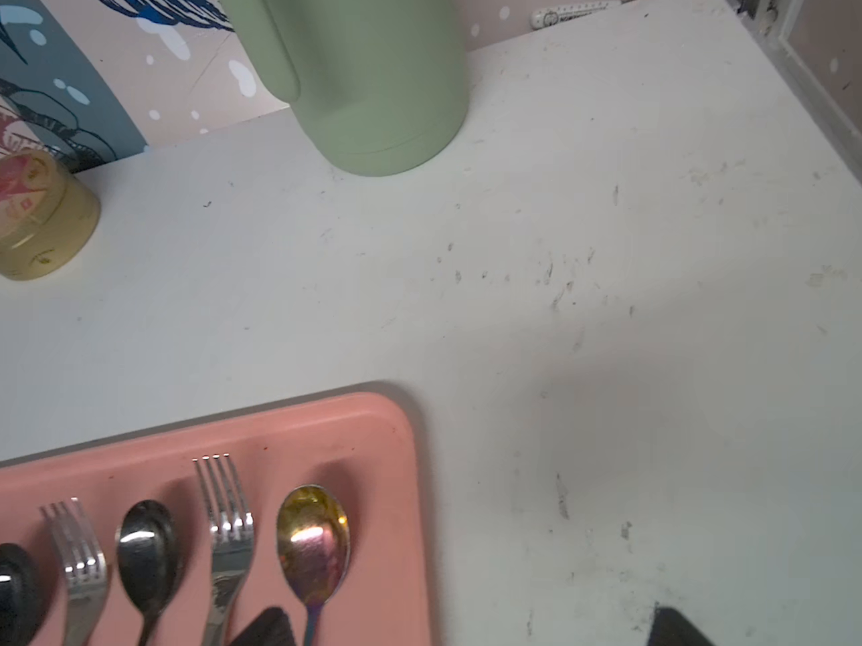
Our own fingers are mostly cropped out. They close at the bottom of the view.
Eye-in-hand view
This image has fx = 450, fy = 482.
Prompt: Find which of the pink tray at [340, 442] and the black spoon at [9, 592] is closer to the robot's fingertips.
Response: The pink tray.

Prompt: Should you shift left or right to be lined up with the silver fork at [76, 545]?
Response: Left.

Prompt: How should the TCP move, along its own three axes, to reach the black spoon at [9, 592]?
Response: 246 millimetres left, 116 millimetres down, 102 millimetres forward.

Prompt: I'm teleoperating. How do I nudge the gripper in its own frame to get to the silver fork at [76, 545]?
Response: 227 millimetres left, 110 millimetres down, 127 millimetres forward.

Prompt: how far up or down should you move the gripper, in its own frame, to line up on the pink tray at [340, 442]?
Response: 61 millimetres down.

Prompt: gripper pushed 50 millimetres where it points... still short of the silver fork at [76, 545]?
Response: Yes.

